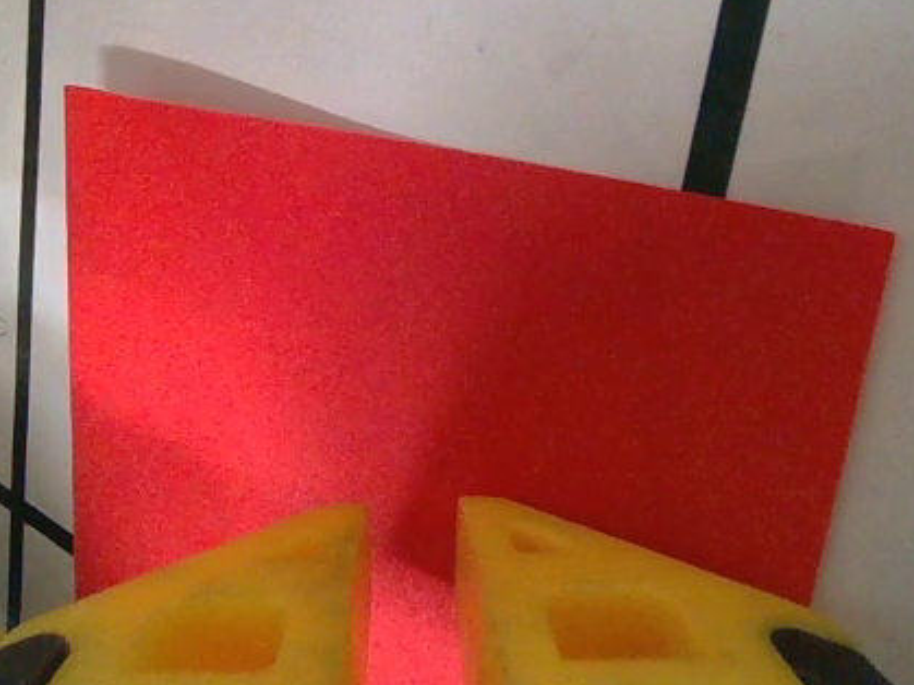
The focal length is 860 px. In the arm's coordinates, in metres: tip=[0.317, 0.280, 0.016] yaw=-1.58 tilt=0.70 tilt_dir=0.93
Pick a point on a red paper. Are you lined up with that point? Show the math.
Red paper: pixel (319, 317)
Where the gripper would land if lowered vertically: (426, 536)
Gap right in the picture ≈ -0.013 m
Gap up in the picture ≈ 0.024 m
Picture right, in the arm's axes = (cos(yaw), sin(yaw)) = (cos(-1.58), sin(-1.58)) = (-0.009, -1.000)
Picture up, in the arm's axes = (-sin(yaw), cos(yaw)) = (1.000, -0.009)
Move = gap right * picture right + gap up * picture up = -0.013 * (-0.009, -1.000) + 0.024 * (1.000, -0.009) = (0.024, 0.013) m
New position = tip + move = (0.317, 0.280) + (0.024, 0.013) = (0.341, 0.293) m
Distance to move = sqrt(0.024^2 + 0.013^2) = 0.027 m
Lined up (within 0.02 m)? 0.027 >= 0.02, so no
